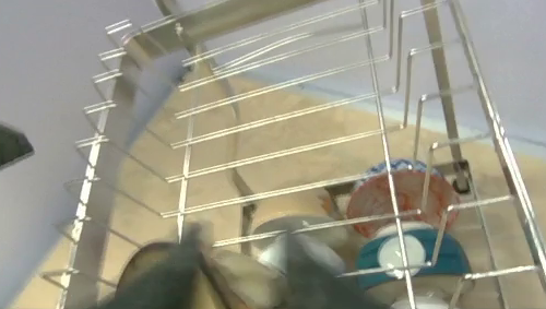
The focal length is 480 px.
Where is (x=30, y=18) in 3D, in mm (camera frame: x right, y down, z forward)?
(-377, -212, 723)

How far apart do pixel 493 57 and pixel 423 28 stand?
0.279ft

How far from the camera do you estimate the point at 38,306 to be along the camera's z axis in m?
0.08

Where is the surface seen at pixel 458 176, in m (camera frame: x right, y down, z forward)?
(0.210, 0.026, 0.552)

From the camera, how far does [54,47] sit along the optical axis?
0.77m

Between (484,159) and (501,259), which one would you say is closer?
(501,259)

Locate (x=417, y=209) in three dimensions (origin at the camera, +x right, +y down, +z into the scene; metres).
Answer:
(0.152, 0.058, 0.509)

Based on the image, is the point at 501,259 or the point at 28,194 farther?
the point at 28,194

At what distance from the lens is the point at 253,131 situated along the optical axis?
2.606ft

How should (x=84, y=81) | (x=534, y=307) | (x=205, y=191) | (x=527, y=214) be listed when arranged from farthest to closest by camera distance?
(x=84, y=81) > (x=205, y=191) > (x=534, y=307) > (x=527, y=214)

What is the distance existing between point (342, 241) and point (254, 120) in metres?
0.35

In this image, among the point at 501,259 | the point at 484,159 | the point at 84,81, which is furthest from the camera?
the point at 84,81

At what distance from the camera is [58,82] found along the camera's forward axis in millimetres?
787

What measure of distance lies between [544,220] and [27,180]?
772 mm

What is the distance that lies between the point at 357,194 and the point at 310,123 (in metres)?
0.26

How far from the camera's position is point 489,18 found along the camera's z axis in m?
0.52

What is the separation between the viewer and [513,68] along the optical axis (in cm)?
55.8

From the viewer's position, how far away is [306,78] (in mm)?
804

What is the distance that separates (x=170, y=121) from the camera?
884 millimetres

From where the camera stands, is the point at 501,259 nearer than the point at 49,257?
Yes

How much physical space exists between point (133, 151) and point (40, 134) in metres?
0.16

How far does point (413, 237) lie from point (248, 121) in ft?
1.39

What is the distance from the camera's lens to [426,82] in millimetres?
662
